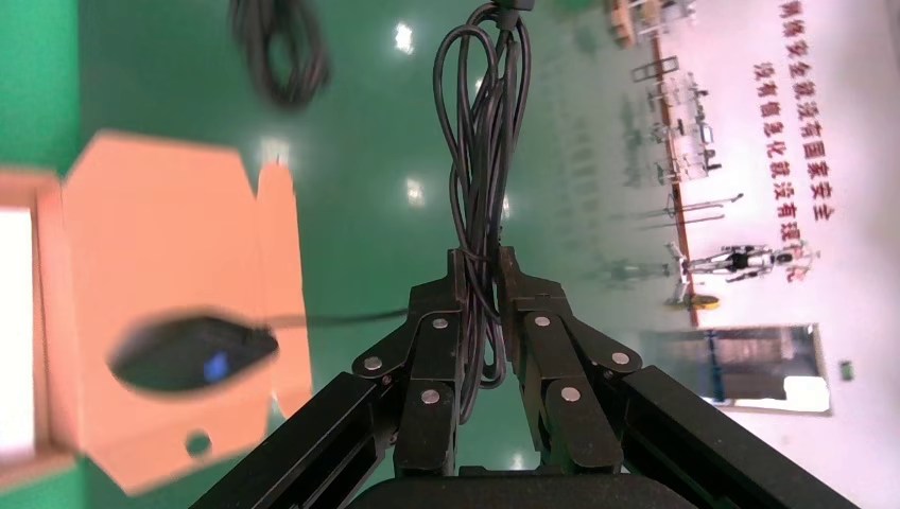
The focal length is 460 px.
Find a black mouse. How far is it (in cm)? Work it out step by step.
Pixel: (179, 354)
Opposite edges: (187, 317), (198, 388)
Size in the image = sqrt((198 - 187)^2 + (388 - 317)^2) = 72 px
Actual size ≈ 6.9 cm
Depth = focal length * actual size / size in the image = 460 * 6.9 / 72 = 44.1 cm
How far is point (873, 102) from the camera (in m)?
3.73
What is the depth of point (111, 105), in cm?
44.3
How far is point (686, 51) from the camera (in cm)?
431.1
